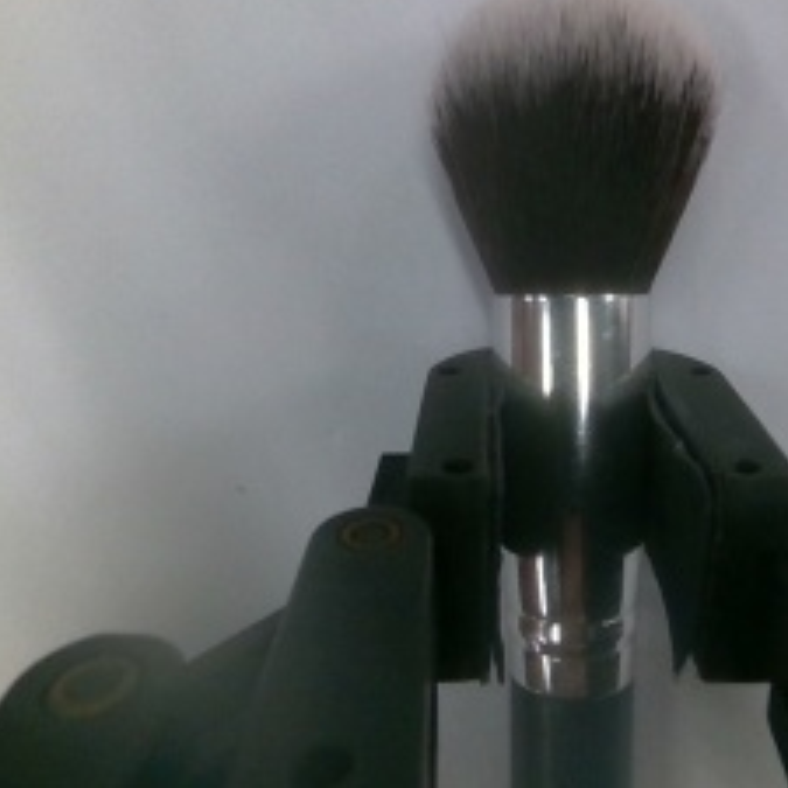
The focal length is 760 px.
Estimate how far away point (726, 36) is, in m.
0.10
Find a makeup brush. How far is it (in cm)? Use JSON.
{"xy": [576, 106], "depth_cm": 6.8}
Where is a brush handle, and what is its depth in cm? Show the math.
Pixel: (569, 730)
Endpoints: (513, 735), (632, 735)
Size in pixels = 632 - 513 = 119 px
Physical size ≈ 1.3 cm
Depth = focal length * physical size / size in pixels = 760 * 1.3 / 119 = 8.3 cm
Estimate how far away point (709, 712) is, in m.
0.11
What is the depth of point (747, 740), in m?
0.11
